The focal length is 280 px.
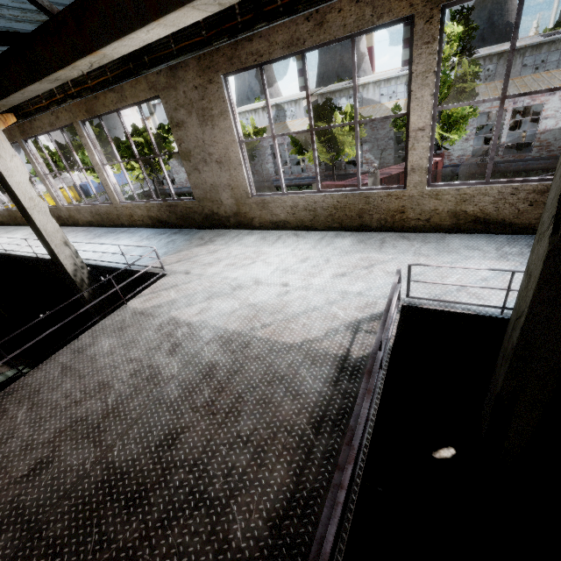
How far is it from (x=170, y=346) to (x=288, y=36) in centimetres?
577

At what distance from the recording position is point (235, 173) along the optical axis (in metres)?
7.15

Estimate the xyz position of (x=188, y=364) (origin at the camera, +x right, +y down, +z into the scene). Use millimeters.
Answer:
(-1280, 1159, 3883)

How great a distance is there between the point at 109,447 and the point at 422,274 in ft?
16.0

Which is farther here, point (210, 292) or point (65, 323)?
point (65, 323)

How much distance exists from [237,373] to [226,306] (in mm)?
1576

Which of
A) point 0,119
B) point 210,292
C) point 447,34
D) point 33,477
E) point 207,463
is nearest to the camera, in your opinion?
point 207,463

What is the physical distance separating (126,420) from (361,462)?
2648mm

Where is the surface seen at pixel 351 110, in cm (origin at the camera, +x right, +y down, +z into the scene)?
(513, -1238, 2038)

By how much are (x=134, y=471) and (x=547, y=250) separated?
439 centimetres

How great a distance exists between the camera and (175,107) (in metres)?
6.89

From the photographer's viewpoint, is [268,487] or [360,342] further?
[360,342]

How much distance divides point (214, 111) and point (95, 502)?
713 centimetres

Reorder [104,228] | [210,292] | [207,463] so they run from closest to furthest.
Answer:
1. [207,463]
2. [210,292]
3. [104,228]

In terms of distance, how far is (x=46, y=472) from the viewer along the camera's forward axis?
293cm

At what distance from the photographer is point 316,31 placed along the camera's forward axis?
484 centimetres

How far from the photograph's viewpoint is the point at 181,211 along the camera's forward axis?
8789mm

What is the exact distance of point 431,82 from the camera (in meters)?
4.53

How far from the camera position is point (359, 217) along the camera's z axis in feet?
20.6

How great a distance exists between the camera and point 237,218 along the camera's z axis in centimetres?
793

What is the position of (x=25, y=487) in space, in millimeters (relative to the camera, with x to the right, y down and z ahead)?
(-2567, 2090, 2828)

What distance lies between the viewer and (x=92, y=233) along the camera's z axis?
10.9 meters
